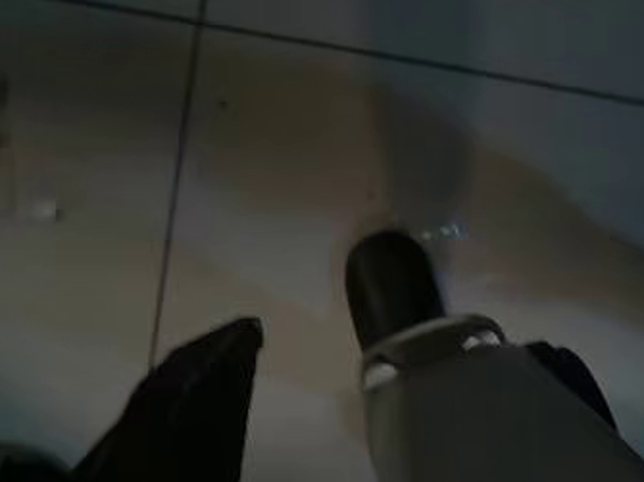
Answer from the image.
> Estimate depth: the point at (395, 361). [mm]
Around 303 mm
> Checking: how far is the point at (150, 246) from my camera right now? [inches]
Around 23.5 in
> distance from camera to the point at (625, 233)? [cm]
Around 59.7 cm
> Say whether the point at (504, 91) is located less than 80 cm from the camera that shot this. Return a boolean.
True
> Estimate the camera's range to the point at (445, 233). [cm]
Around 59.7 cm
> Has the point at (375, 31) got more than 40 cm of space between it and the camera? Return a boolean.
True
